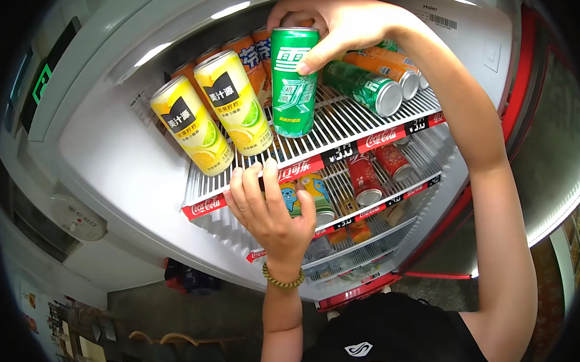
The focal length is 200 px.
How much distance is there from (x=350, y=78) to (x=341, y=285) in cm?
117.0

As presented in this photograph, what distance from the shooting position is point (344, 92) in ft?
0.909

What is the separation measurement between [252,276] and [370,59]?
19.10 inches

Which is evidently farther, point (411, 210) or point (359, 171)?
point (411, 210)

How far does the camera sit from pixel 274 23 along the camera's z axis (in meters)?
0.172

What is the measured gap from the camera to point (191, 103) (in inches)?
7.73

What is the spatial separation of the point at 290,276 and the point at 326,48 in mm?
306

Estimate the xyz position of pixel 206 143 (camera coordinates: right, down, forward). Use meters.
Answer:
(-0.106, -0.048, 0.231)

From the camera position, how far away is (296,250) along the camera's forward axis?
0.264m

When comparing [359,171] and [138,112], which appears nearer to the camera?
[138,112]

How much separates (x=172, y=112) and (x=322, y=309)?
1.307 m

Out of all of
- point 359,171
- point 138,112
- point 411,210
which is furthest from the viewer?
point 411,210

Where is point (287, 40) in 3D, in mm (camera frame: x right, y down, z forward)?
(-4, -148, 168)

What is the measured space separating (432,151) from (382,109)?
29.5 cm

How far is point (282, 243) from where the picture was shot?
24.7 centimetres

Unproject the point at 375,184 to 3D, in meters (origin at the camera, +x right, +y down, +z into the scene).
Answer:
(0.172, 0.006, 0.372)

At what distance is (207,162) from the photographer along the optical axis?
9.85 inches

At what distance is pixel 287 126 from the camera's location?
0.833 ft

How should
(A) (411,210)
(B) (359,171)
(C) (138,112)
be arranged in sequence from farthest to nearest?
(A) (411,210)
(B) (359,171)
(C) (138,112)

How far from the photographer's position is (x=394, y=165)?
0.383 m

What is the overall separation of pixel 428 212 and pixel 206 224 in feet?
2.089

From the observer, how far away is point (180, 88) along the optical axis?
0.178 meters
